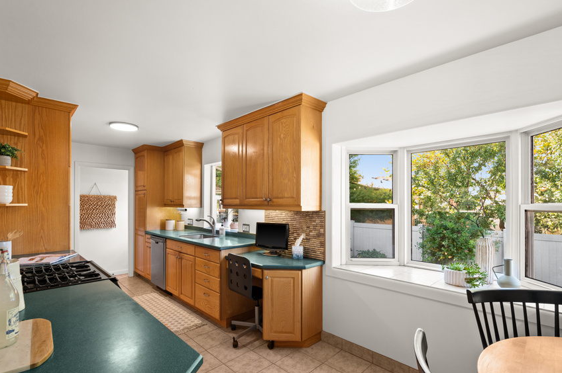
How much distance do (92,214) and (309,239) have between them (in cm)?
440

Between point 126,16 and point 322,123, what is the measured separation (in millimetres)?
1872

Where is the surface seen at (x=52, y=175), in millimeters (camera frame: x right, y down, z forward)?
(-2207, -101, 2831)

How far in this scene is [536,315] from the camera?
166cm

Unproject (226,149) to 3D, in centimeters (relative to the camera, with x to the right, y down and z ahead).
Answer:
(-67, -45, 363)

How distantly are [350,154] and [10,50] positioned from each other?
111 inches

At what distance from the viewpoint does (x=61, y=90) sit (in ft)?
8.62

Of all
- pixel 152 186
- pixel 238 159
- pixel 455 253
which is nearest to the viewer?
pixel 455 253

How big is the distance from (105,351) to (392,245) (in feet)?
8.52

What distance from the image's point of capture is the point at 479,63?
2.02m

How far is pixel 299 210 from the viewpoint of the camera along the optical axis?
2.76 metres

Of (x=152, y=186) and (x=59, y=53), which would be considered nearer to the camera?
(x=59, y=53)

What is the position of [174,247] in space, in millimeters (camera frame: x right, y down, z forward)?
(-1500, 861, 4115)

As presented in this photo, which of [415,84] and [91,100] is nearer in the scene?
[415,84]

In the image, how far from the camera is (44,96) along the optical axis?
2759 millimetres

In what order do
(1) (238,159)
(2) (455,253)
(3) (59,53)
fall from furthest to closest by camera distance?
(1) (238,159)
(2) (455,253)
(3) (59,53)

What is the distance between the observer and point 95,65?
220 centimetres

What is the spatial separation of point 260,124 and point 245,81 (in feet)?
2.29

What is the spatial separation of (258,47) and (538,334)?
2336 millimetres

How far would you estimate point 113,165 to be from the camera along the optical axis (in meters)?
5.19

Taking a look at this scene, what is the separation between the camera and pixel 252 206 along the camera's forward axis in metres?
3.23

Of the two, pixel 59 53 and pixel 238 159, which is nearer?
pixel 59 53

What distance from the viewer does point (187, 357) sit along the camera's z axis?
95 cm
